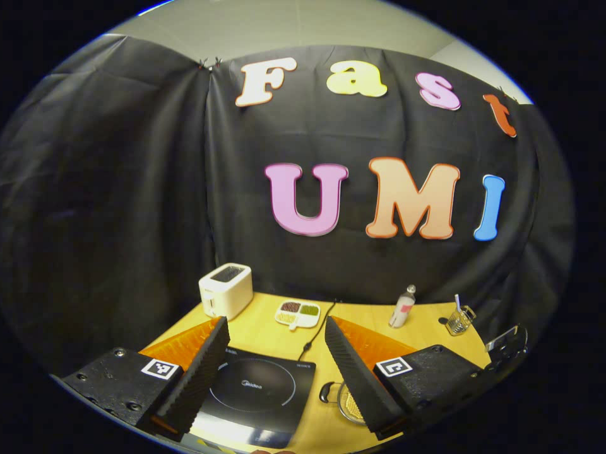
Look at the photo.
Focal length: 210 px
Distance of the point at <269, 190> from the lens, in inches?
30.0
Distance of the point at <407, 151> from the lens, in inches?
24.3
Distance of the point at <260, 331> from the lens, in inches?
23.4
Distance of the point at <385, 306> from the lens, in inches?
29.7
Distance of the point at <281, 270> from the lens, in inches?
32.4
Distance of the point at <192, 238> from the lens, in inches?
30.0
